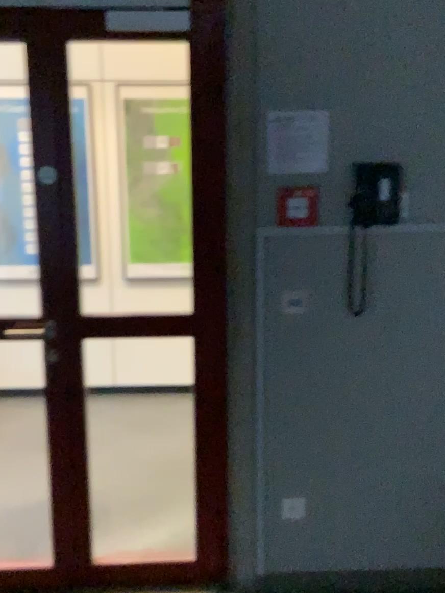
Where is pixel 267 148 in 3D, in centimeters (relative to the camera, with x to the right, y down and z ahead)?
(16, -52, 293)

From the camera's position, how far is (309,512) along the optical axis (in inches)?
125

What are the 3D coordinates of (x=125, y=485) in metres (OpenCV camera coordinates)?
(-0.50, 0.98, 4.22)

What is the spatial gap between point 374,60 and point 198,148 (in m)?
0.68

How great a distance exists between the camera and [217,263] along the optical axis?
3039mm

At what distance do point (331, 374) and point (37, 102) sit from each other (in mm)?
1434

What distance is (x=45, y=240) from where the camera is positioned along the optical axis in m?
3.01

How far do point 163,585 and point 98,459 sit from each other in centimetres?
155

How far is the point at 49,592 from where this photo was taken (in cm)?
314

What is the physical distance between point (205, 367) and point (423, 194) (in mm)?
1013

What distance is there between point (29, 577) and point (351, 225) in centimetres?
180

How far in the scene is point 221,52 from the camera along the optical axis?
2.90 m

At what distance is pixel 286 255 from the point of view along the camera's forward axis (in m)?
2.99

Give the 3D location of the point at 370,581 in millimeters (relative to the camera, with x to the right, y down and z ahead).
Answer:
(581, 1118, 3183)

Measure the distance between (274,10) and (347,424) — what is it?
4.93 feet

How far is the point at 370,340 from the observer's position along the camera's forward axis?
3051 millimetres

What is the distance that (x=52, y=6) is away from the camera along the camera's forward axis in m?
2.83

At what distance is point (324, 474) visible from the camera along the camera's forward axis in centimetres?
314
